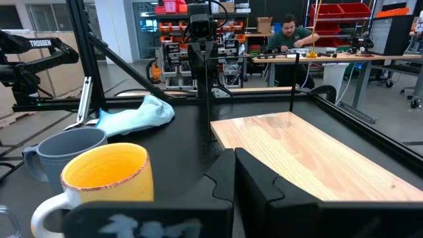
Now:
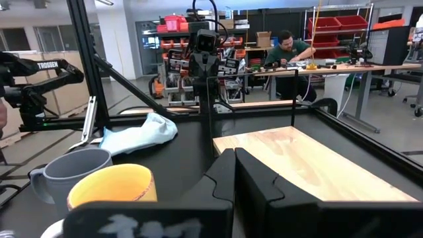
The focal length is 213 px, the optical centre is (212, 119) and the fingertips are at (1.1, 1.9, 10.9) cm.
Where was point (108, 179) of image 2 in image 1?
[102, 157]
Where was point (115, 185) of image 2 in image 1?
[109, 164]
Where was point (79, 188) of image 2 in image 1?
[72, 166]
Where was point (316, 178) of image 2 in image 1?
[314, 163]
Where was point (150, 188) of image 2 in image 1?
[146, 167]
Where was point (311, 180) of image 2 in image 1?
[309, 165]
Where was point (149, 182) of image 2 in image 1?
[144, 160]
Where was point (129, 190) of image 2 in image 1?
[123, 169]
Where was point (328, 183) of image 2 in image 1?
[325, 168]
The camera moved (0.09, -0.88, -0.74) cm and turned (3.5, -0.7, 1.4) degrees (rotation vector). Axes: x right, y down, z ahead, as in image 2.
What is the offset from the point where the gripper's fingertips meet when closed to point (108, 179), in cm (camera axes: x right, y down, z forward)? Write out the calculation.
Same point in image 1: (102, 157)
Lens distortion: small
Without the rotation = (102, 157) rotated by (-3.5, 0.7, -1.4) degrees = (105, 173)
Parallax in y = 173 - 179 = -6 px, too small to triangulate
Depth ≈ 26.2 cm
Right of the camera ≈ -12.9 cm
Down from the camera ≈ 7.5 cm
From the fingertips = (right, down, depth) - fingertips = (-12.9, 7.5, 26.2) - (1.1, 1.9, 10.9) = (-14.0, 5.6, 15.3) cm
Would the fingertips close on that exact spot? no
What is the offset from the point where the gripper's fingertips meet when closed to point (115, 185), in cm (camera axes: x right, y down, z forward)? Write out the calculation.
Same point in image 1: (109, 164)
Lens distortion: small
Without the rotation = (109, 164) rotated by (-3.5, 0.7, -1.4) degrees = (112, 180)
Parallax in y = 180 - 185 = -5 px, too small to triangulate
Depth ≈ 26.3 cm
Right of the camera = (x - centre x) × depth / focal length = (115 - 212) × 26.3 / 213 = -12.0 cm
Down from the camera = (y - centre y) × depth / focal length = (185 - 119) × 26.3 / 213 = 8.1 cm
From the fingertips = (right, down, depth) - fingertips = (-12.0, 8.1, 26.3) - (1.1, 1.9, 10.9) = (-13.1, 6.2, 15.4) cm
Would the fingertips close on that exact spot? no
